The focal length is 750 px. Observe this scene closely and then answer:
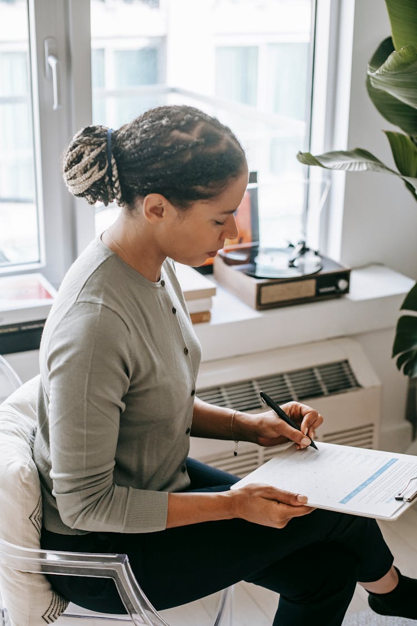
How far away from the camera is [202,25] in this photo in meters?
2.14

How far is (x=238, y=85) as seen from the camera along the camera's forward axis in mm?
2260

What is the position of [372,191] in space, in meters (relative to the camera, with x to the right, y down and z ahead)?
(0.50, -0.37, 2.29)

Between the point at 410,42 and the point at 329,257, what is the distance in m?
0.79

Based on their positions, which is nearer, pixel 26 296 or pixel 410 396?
pixel 26 296

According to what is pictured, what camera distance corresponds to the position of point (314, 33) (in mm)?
2213

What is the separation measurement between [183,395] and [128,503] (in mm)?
196

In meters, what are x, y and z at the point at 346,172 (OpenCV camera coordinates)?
(0.41, -0.42, 2.23)

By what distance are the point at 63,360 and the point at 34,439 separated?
300mm

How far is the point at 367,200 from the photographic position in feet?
7.52

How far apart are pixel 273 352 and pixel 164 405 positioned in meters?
0.94

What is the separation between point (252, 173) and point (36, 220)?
23.9 inches

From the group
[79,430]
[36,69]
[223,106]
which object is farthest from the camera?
[223,106]

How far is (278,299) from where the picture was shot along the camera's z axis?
2076 mm

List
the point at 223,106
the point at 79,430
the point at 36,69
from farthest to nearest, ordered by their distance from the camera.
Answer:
1. the point at 223,106
2. the point at 36,69
3. the point at 79,430

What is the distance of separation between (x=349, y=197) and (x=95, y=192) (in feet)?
4.11

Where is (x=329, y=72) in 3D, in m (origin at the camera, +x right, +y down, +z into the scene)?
(0.35, -0.70, 2.19)

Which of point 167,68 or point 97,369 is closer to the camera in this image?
point 97,369

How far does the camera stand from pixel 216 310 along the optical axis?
2.07m

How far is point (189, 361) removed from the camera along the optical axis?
1303 millimetres

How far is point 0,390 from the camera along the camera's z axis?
1515 mm

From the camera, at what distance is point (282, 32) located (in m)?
2.24

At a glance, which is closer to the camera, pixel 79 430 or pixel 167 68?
pixel 79 430
